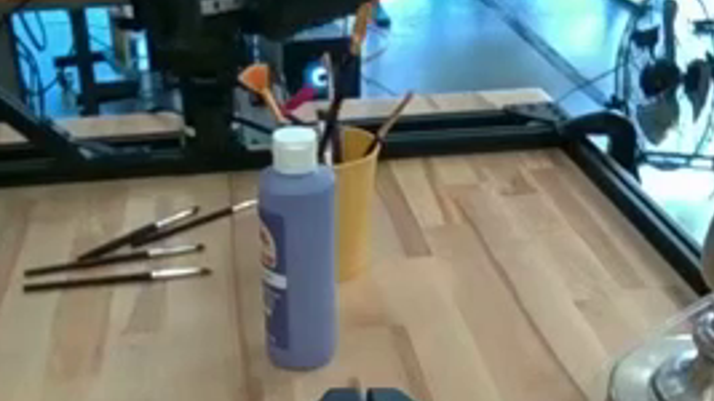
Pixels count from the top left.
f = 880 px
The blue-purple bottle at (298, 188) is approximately 45 millimetres in width.
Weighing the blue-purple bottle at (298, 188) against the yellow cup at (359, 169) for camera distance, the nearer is the blue-purple bottle.
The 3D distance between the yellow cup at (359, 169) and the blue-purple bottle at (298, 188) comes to 122 millimetres.
